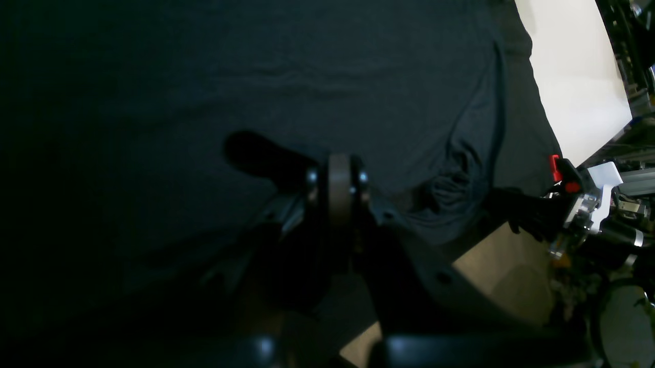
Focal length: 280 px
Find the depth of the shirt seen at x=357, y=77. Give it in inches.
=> It's roughly 12.2 in from the lens.
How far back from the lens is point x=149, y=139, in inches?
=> Depth: 7.7 in.
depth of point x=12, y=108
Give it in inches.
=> Estimated at 6.3 in.
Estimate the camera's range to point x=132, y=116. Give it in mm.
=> Close to 192 mm.
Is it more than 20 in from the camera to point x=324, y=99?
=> No.
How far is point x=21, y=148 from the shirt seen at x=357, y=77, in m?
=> Approximately 0.277 m.
